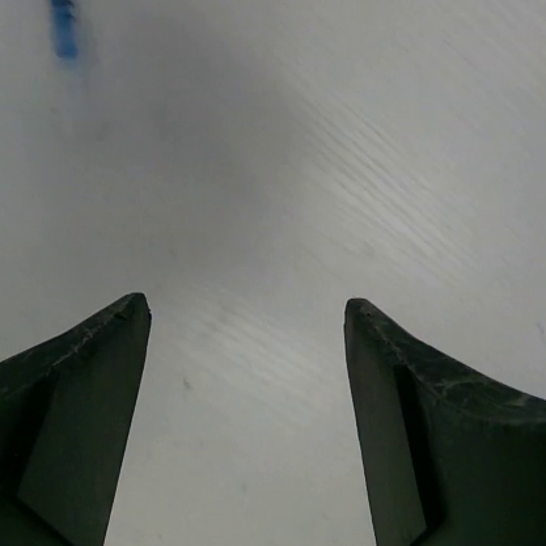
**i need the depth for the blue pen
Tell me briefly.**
From the viewpoint of this photo, the blue pen is 7.4 inches away.

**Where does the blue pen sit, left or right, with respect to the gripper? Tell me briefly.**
The blue pen is positioned to the gripper's left.

